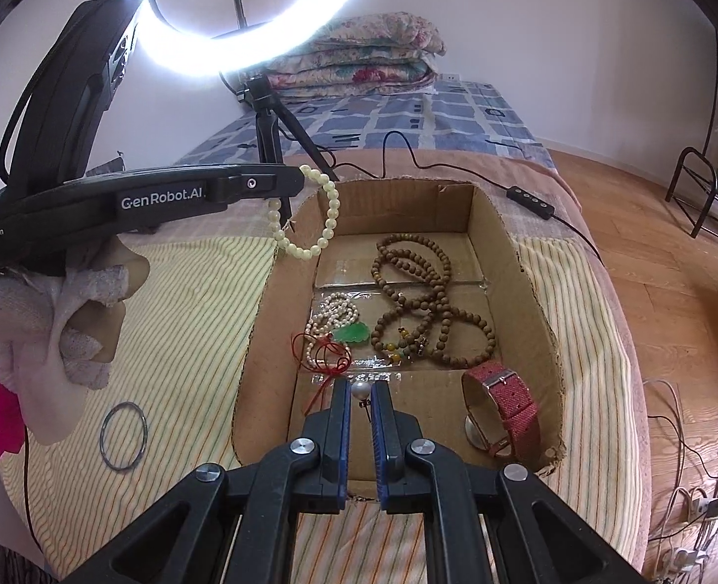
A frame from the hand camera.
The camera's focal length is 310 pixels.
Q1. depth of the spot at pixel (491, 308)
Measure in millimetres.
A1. 238 millimetres from the camera.

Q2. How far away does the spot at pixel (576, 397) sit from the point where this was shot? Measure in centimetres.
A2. 17.7 centimetres or so.

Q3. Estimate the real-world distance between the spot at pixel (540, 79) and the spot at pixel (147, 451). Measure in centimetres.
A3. That's roughly 180.1 centimetres.

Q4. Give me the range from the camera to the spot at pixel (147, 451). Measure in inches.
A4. 7.4 inches.

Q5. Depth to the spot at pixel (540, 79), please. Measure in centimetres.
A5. 102.0 centimetres from the camera.

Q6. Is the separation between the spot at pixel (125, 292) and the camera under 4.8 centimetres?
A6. No

